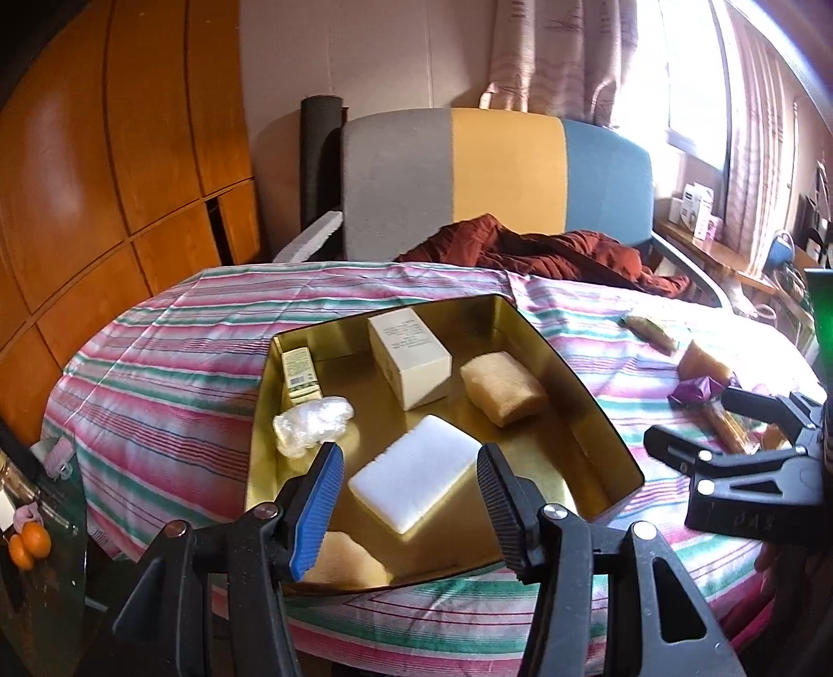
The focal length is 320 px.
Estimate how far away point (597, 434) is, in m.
0.23
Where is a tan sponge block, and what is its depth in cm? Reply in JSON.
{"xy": [499, 384], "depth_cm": 27.8}
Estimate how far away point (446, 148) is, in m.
0.86
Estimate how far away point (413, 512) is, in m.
0.21
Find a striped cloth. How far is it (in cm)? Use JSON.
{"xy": [154, 403], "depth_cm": 33.5}
